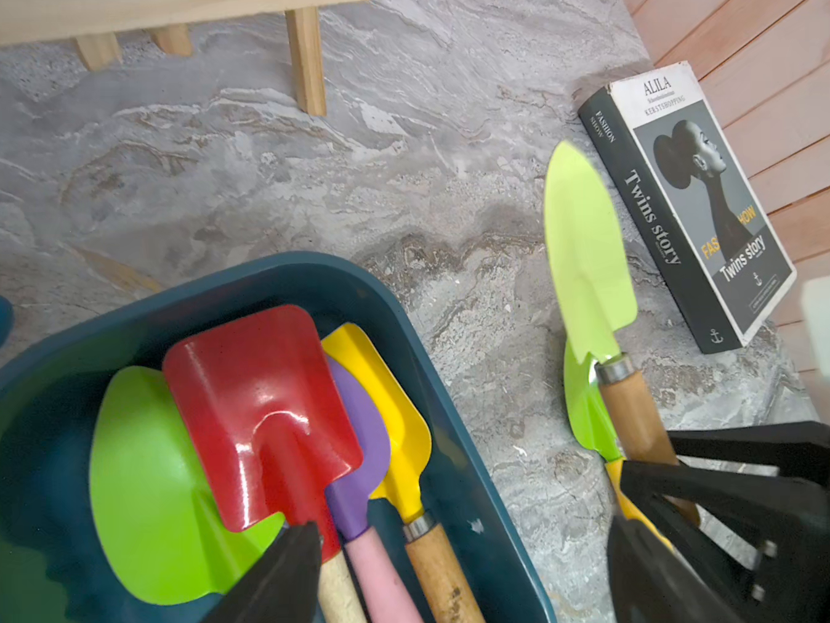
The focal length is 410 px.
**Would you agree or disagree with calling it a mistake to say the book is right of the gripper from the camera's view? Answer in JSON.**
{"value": "disagree"}

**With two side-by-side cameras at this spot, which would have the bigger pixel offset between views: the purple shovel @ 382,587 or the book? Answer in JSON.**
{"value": "the purple shovel"}

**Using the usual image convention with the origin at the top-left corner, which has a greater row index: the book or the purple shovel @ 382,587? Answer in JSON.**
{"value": "the purple shovel"}

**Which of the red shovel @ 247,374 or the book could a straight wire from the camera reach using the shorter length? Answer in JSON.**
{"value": "the red shovel"}

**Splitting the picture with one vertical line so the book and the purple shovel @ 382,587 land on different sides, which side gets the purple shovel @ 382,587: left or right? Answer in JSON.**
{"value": "left"}

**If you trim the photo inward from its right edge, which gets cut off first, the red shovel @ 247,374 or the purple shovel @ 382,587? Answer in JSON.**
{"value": "the purple shovel"}

